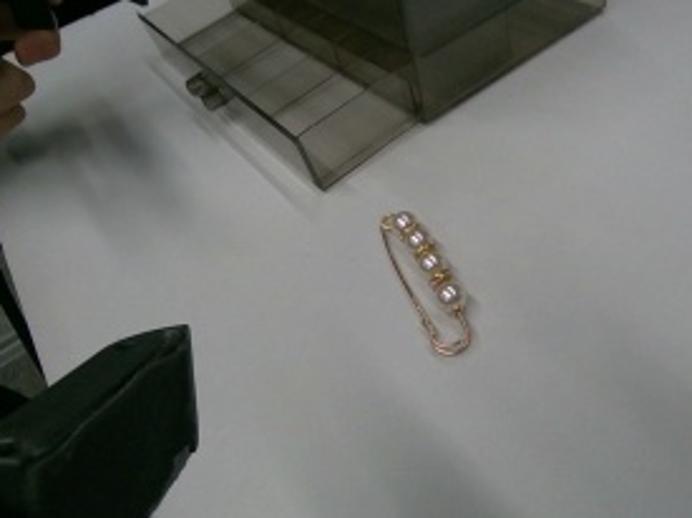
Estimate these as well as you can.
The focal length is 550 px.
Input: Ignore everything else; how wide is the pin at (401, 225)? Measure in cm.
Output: 1.9cm
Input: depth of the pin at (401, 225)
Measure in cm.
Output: 22.8cm
